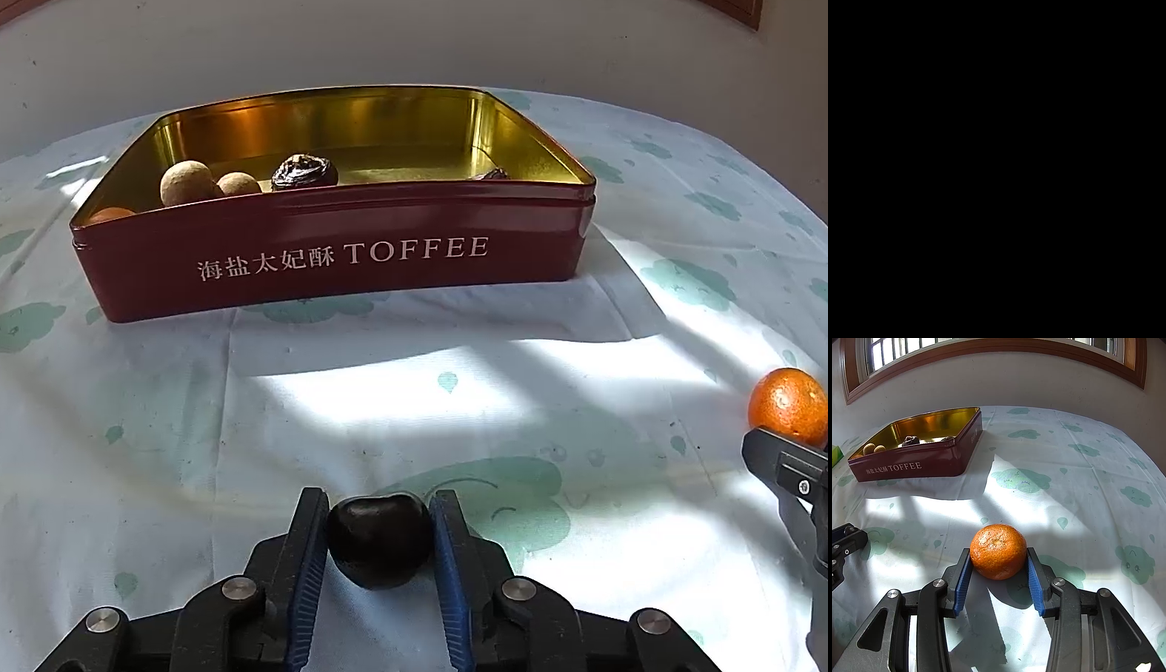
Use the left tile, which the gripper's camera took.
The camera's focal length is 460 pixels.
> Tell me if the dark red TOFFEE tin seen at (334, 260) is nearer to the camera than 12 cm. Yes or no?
No.
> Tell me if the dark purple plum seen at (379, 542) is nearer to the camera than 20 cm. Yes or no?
Yes.
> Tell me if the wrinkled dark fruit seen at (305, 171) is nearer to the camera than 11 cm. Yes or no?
No.
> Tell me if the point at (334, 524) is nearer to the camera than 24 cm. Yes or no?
Yes.
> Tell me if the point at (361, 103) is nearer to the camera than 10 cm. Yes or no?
No.
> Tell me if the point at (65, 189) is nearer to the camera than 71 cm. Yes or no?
Yes.
